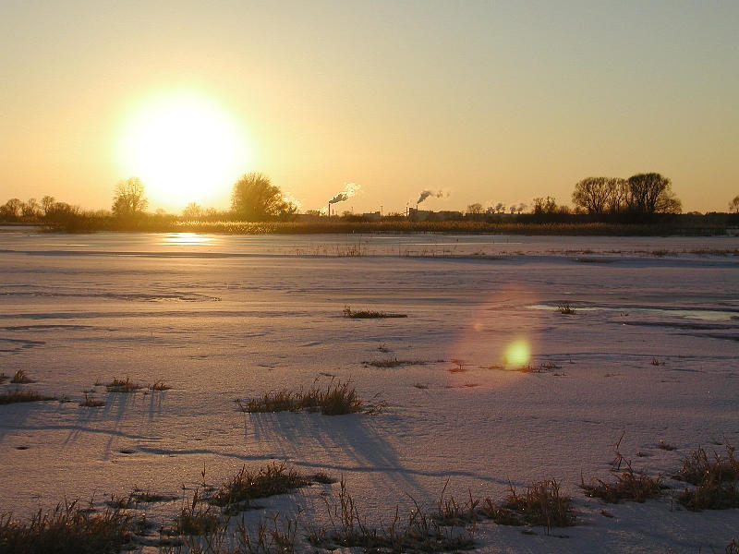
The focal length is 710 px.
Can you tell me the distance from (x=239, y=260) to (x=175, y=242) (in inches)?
790

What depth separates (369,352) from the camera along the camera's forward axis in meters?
9.27

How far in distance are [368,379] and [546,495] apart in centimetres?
363

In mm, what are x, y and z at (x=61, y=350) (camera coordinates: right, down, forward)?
(-3875, 924, 8977)

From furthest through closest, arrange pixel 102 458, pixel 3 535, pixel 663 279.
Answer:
pixel 663 279, pixel 102 458, pixel 3 535

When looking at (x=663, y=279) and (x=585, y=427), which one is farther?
(x=663, y=279)

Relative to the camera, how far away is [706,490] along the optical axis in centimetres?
426

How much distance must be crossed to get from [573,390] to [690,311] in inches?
335

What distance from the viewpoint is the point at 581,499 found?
4.32m

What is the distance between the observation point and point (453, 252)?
35.5 metres

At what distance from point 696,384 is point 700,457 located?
105 inches

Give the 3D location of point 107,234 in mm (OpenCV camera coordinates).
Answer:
(-23220, -3727, 63281)

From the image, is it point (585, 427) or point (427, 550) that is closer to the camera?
point (427, 550)

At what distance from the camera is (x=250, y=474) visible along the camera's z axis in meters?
4.54

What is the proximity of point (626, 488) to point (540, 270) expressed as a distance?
21120 mm

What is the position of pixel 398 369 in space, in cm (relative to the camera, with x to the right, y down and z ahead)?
(33, 106, 812)

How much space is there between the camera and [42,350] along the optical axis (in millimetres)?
8945

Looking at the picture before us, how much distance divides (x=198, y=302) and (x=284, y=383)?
27.2 feet

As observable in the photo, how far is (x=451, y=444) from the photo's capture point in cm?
539

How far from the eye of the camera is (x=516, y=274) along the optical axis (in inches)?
918

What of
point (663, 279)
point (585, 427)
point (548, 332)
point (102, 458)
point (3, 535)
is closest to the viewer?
point (3, 535)

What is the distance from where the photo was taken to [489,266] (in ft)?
88.4

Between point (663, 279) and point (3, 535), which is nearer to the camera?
point (3, 535)
